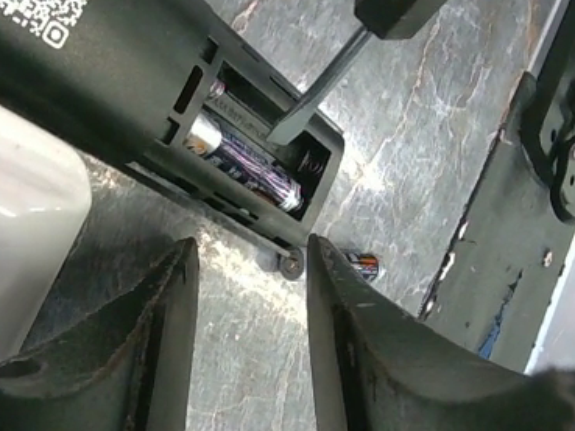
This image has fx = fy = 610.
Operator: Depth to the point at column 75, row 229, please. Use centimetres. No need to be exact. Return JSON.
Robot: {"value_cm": 13}
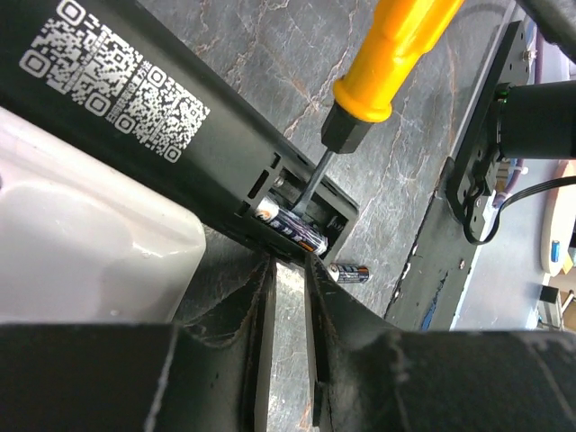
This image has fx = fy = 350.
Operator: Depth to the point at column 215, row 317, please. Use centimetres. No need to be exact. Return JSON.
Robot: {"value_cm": 8}
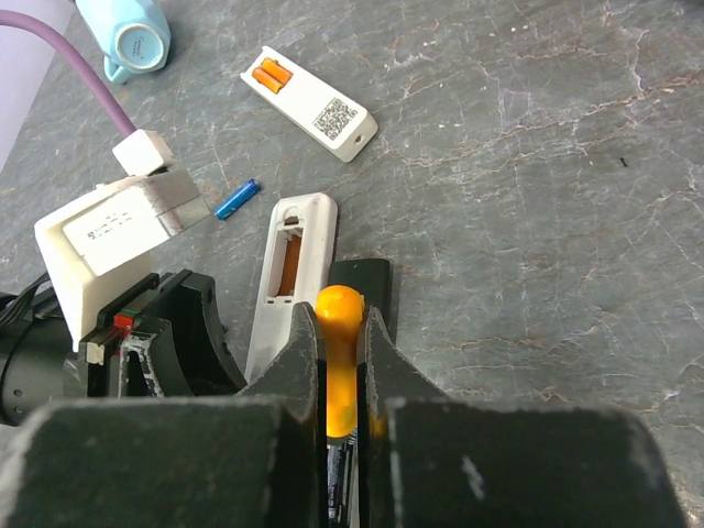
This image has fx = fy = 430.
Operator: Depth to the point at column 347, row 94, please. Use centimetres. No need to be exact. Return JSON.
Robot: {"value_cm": 33}
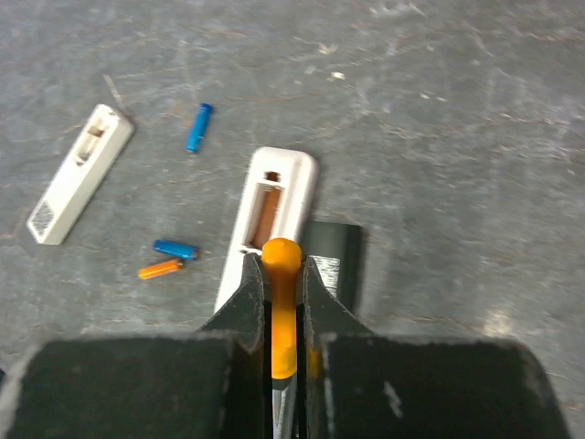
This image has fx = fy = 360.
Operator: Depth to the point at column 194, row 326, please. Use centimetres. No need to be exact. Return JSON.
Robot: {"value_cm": 28}
